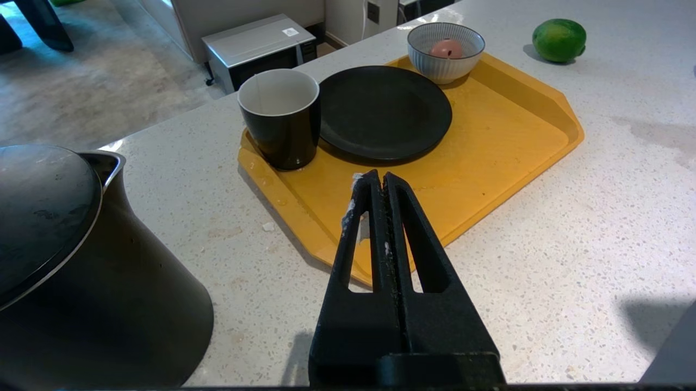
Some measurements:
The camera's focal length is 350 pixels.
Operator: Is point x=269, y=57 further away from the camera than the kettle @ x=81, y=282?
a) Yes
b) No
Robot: a
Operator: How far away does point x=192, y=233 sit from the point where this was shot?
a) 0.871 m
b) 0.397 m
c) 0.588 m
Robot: b
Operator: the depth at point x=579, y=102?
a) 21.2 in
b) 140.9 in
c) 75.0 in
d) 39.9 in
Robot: a
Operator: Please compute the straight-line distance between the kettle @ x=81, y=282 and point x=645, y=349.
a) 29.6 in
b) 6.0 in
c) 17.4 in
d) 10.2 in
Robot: c
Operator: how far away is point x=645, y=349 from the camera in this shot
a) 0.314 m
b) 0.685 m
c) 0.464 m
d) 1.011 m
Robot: a
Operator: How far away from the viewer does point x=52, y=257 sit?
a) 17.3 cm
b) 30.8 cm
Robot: a
